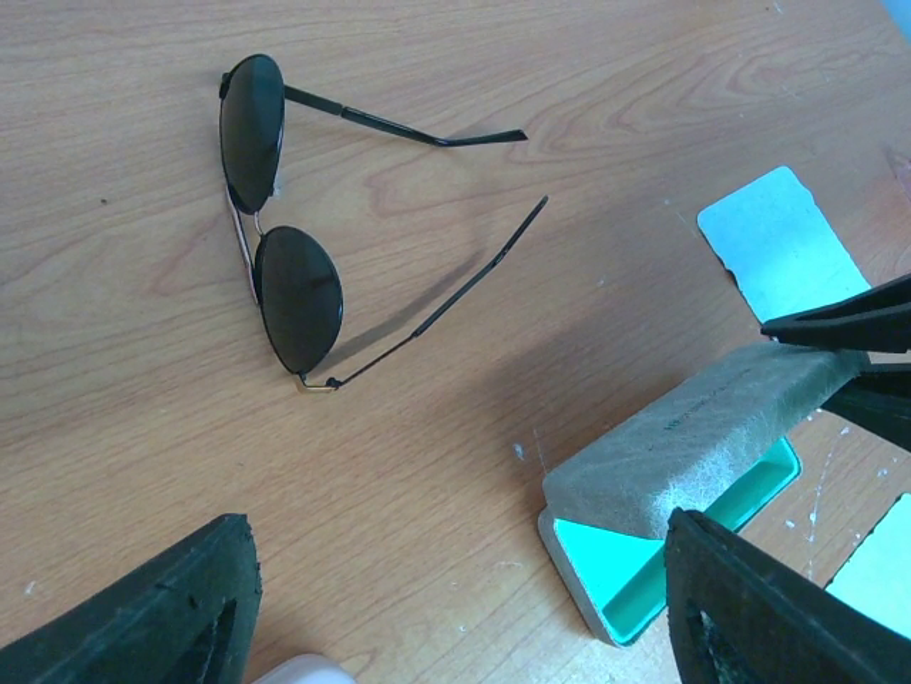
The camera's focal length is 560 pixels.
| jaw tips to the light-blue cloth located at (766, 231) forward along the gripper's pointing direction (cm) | 32.4 |
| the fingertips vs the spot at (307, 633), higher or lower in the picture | higher |
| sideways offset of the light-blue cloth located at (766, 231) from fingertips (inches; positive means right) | 8.7 |
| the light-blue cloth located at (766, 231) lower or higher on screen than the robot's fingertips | higher |
